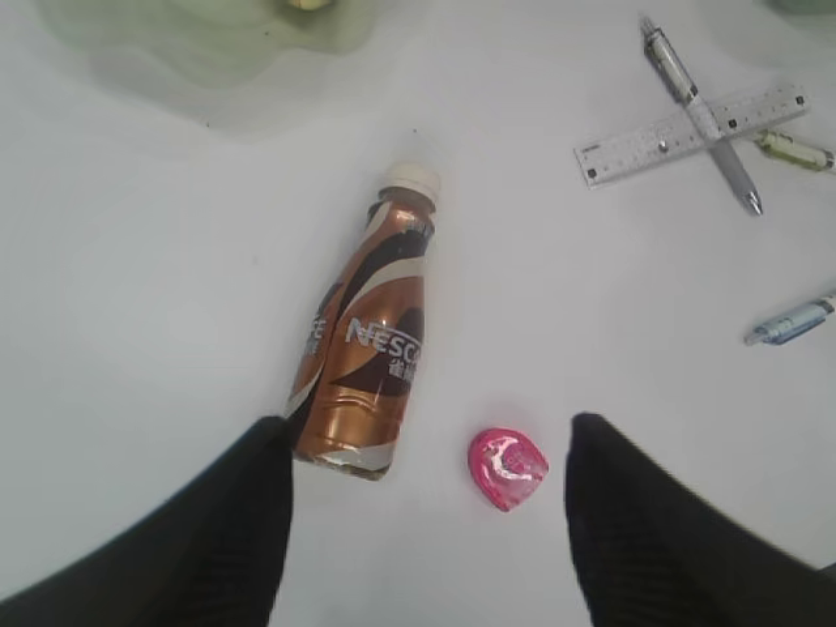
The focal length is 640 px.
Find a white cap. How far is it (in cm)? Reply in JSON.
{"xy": [413, 176], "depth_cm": 34.0}
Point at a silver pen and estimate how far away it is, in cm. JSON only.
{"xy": [660, 51], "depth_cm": 41.9}
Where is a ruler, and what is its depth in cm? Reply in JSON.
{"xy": [669, 140], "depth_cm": 41.1}
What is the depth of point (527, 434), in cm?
36.6
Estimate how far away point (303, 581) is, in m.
0.33
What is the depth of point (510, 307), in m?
0.38
